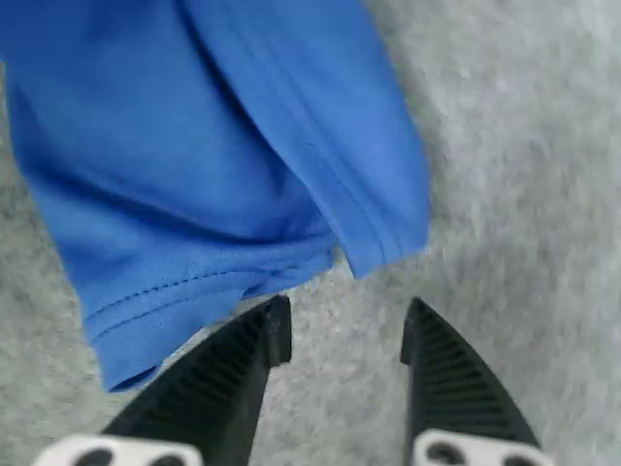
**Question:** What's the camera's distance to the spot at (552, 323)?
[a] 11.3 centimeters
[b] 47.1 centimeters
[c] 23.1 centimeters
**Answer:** [c] 23.1 centimeters

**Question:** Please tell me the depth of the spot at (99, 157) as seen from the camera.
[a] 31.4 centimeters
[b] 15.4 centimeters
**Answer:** [b] 15.4 centimeters

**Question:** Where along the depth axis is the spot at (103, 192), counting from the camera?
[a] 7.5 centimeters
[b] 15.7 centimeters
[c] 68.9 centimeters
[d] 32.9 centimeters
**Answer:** [b] 15.7 centimeters

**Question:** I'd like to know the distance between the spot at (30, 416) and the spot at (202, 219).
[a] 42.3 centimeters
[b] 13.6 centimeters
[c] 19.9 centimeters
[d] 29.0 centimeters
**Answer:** [b] 13.6 centimeters

